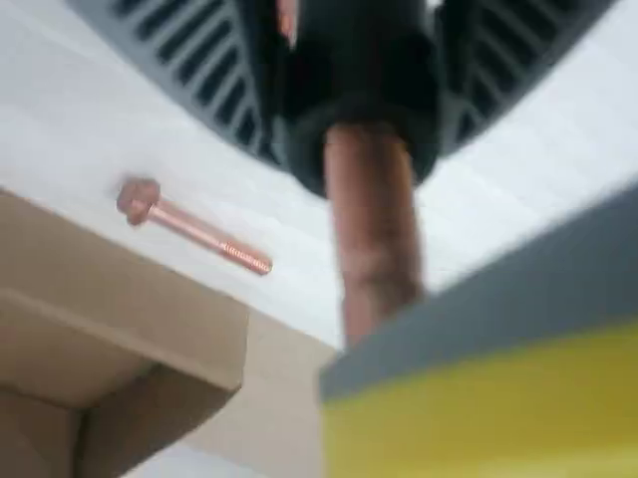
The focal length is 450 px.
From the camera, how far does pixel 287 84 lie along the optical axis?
0.349 ft

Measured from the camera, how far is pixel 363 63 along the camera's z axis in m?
0.099

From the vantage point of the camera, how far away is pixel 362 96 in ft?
0.315

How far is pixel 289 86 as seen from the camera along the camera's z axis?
10.6 centimetres

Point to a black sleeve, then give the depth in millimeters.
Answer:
(364, 95), 96 millimeters
